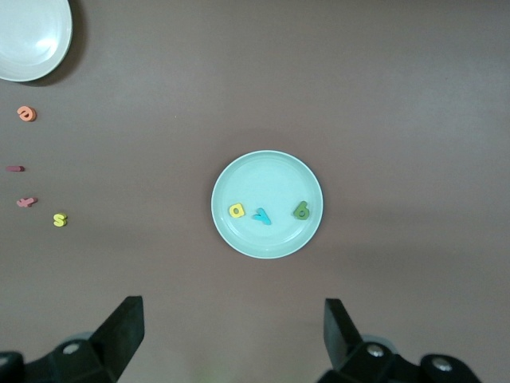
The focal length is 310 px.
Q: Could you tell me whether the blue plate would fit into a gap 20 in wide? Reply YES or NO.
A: YES
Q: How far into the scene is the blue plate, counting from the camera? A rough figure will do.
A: approximately 22 in
